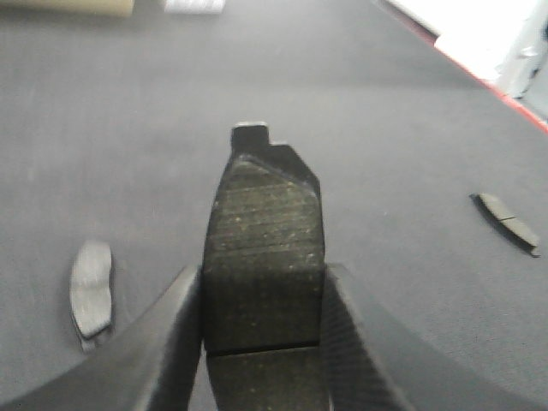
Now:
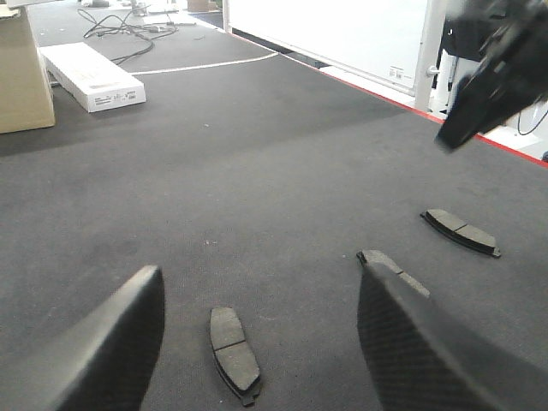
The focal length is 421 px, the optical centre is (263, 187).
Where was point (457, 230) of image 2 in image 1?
[503, 220]
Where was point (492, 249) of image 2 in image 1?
[532, 248]
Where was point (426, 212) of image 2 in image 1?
[477, 195]
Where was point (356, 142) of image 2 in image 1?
[425, 107]
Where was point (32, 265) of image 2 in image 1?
[97, 139]
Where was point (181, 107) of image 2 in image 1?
[256, 24]
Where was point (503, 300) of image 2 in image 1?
[527, 295]
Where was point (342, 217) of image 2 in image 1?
[393, 176]
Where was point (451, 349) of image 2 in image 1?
on the gripper
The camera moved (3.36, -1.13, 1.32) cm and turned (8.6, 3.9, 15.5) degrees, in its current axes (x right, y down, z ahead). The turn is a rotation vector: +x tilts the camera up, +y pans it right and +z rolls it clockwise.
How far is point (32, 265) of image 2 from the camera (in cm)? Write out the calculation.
Match in image 1: (97, 139)
Lens distortion: small
Corrected for the turn = (97, 139) rotated by (-8.6, -3.9, -15.5) degrees = (64, 253)
Parallax in x = 64 - 32 = 32 px
Pixels from centre = 64 - 263 = -199 px
Depth = (focal length · move right - pixels from centre · move ahead) / parallax = (421 · 3.36 - (-199) · 1.32) / 32 = (1414.56 - (-262.68)) / 32 = 1677.24 / 32 = 52.4 cm
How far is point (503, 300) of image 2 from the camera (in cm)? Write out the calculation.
Match in image 1: (527, 295)
Lens distortion: small
Corrected for the turn = (527, 295) rotated by (-8.6, -3.9, -15.5) degrees = (525, 286)
Parallax in x = 525 - 503 = 22 px
Pixels from centre = 525 - 263 = 262 px
Depth = (focal length · move right - pixels from centre · move ahead) / parallax = (421 · 3.36 - 262 · 1.32) / 22 = (1414.56 - 345.84) / 22 = 1068.72 / 22 = 48.6 cm
